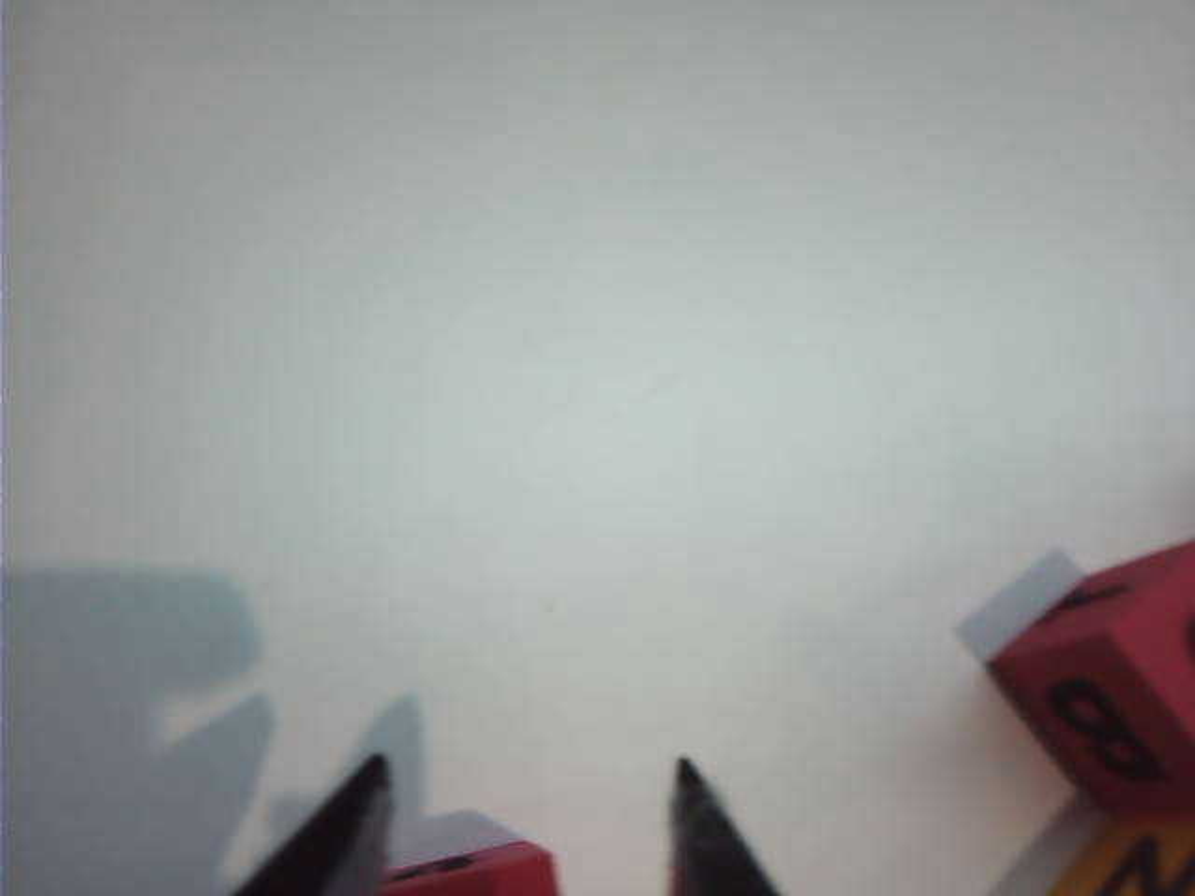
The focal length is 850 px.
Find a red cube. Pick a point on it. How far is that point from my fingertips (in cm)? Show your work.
Where the fingertips would meet: pixel (530, 789), depth ≈ 9.5 cm
Red cube: pixel (1096, 676), depth ≈ 22.1 cm
Ahead = object depth - fingertip depth = 22.1 - 9.5 = 12.6 cm
Right of the fingertips ≈ 13.5 cm
Down from the fingertips ≈ 2.1 cm
Total distance = sqrt(ahead^2 + right^2 + down^2) = sqrt(12.6^2 + 13.5^2 + 2.1^2) = 18.6 cm
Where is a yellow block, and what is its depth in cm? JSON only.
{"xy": [1143, 857], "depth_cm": 21.6}
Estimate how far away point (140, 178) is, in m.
0.26
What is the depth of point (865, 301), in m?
0.30
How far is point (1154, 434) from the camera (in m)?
0.30
